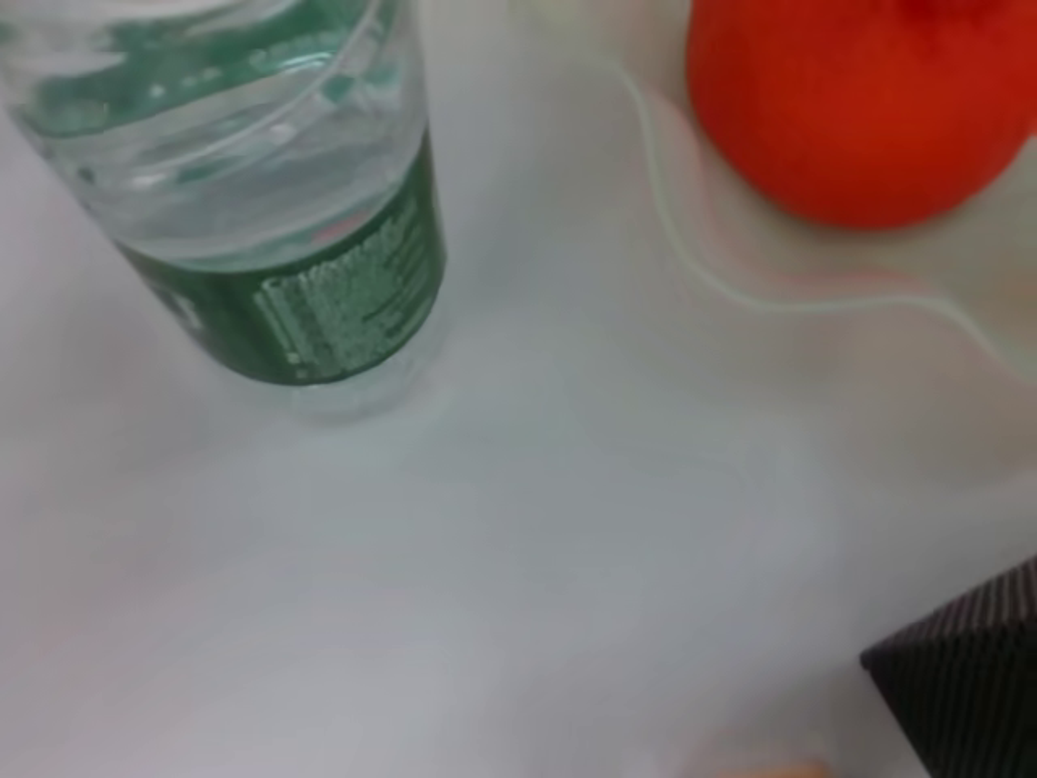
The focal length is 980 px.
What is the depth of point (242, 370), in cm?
20.0
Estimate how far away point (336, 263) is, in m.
0.165
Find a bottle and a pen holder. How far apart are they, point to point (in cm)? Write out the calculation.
Bottle: pixel (294, 242), depth ~ 15.6 cm
Pen holder: pixel (974, 663), depth ~ 16.7 cm
Gap in the image plane ~ 13.2 cm
Depth gap = 16.7 - 15.6 = 1.1 cm
Total distance = sqrt(gap in the image plane**2 + depth gap**2) = sqrt(13.2**2 + 1.1**2) = 13.2 cm
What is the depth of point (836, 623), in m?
0.221
